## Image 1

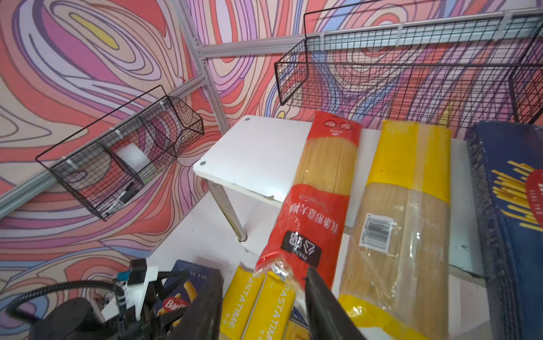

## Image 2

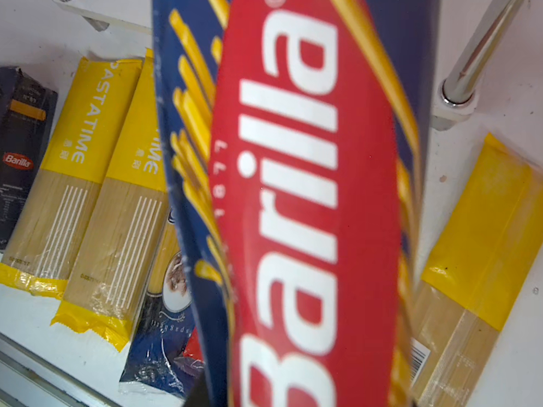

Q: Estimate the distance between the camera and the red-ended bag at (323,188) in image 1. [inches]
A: 9.4 inches
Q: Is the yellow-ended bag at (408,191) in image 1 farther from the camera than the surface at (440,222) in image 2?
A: no
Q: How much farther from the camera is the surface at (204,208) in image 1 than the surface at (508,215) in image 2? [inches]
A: 17.4 inches
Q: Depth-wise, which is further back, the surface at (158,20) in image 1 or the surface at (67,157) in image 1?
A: the surface at (158,20) in image 1
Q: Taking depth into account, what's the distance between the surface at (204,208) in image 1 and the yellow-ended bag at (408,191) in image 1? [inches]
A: 27.5 inches
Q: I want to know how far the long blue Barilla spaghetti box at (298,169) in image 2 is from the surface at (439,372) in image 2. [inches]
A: 13.5 inches
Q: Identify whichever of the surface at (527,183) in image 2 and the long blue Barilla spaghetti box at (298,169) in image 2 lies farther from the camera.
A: the surface at (527,183) in image 2
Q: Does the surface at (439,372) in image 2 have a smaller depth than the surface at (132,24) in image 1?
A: yes
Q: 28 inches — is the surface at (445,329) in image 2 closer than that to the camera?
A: yes
